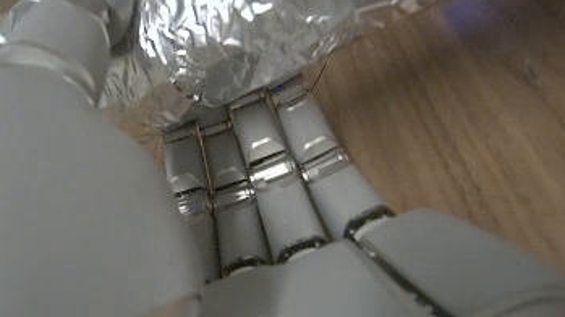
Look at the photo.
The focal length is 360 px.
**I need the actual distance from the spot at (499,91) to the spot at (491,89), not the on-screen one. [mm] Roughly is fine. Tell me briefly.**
The spot at (499,91) and the spot at (491,89) are 3 mm apart.

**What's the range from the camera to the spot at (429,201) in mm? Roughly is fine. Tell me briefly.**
The distance between the lens and the spot at (429,201) is 151 mm.

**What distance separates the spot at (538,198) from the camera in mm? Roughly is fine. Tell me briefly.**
The camera sees the spot at (538,198) at a depth of 133 mm.

